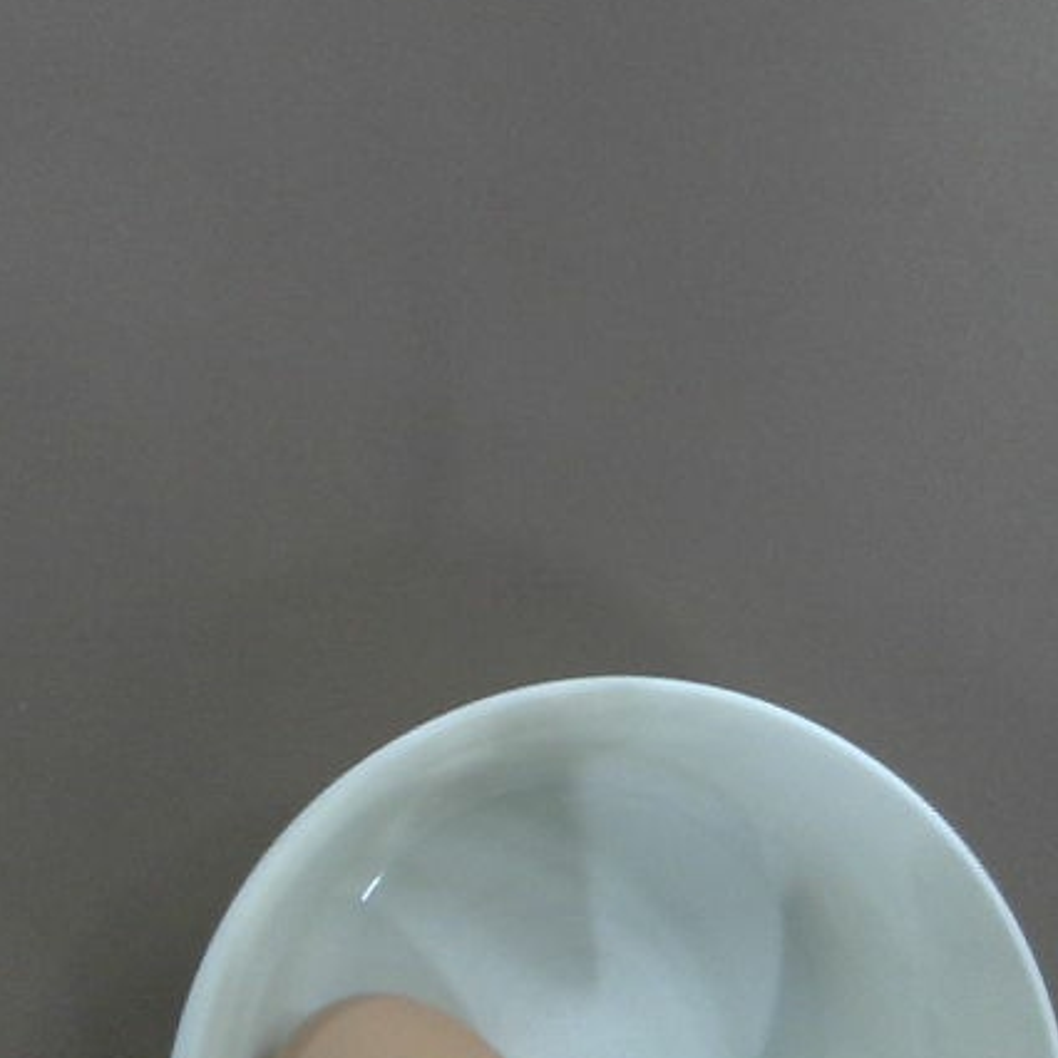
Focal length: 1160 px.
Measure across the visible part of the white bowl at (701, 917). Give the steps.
True size ≈ 10.4 cm
Edges: (232, 906), (1004, 906)
Size in the image = 1004 - 232 = 772 px
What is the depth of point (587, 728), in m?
0.172
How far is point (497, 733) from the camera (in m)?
0.167
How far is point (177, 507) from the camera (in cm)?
20.3
